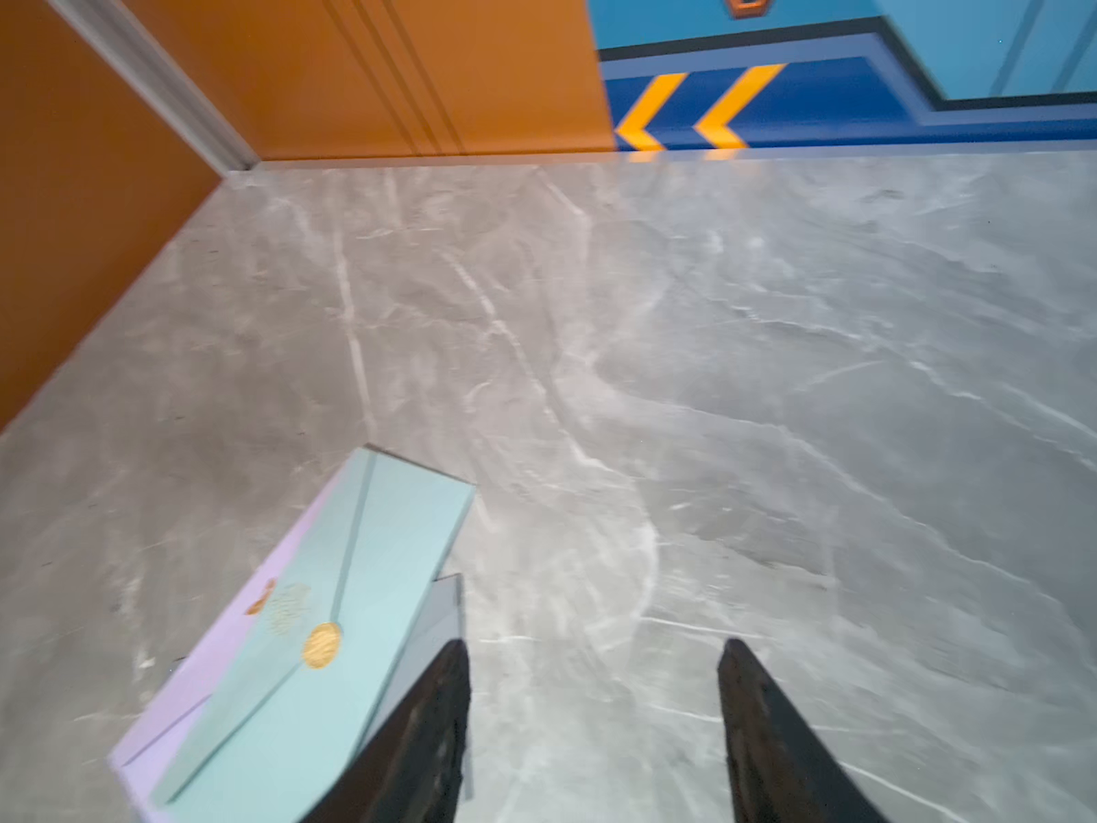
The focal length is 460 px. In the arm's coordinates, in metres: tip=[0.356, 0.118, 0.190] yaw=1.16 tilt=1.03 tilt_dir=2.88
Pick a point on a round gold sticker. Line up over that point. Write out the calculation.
Round gold sticker: at (326, 636)
Spot straight below the gripper: (679, 690)
Gap right in the image ≈ -0.224 m
Gap up in the image ≈ 0.028 m
Image right, in the arm's axes = (cos(yaw), sin(yaw)) = (cos(1.16), sin(1.16)) = (0.399, 0.917)
Image up, in the arm's axes = (-sin(yaw), cos(yaw)) = (-0.917, 0.399)
Move = gap right × image right + gap up × image up = -0.224 × (0.399, 0.917) + 0.028 × (-0.917, 0.399) = (-0.115, -0.194) m
New position = tip + move = (0.356, 0.118) + (-0.115, -0.194) = (0.241, -0.076) m
Distance to move = √((-0.115)² + (-0.194)²) = 0.226 m
Lined up to begin with (within 0.02 m)? 0.226 ≥ 0.02, so no
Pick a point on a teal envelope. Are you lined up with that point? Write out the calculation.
Teal envelope: at (271, 744)
Spot straight below the gripper: (679, 690)
Gap right in the image ≈ -0.246 m
Gap up in the image ≈ -0.027 m
Image right, in the arm's axes = (cos(yaw), sin(yaw)) = (cos(1.16), sin(1.16)) = (0.399, 0.917)
Image up, in the arm's axes = (-sin(yaw), cos(yaw)) = (-0.917, 0.399)
Move = gap right × image right + gap up × image up = -0.246 × (0.399, 0.917) + (-0.027) × (-0.917, 0.399) = (-0.073, -0.236) m
New position = tip + move = (0.356, 0.118) + (-0.073, -0.236) = (0.283, -0.118) m
Distance to move = √((-0.073)² + (-0.236)²) = 0.247 m
Lined up (within 0.02 m)? 0.247 ≥ 0.02, so no
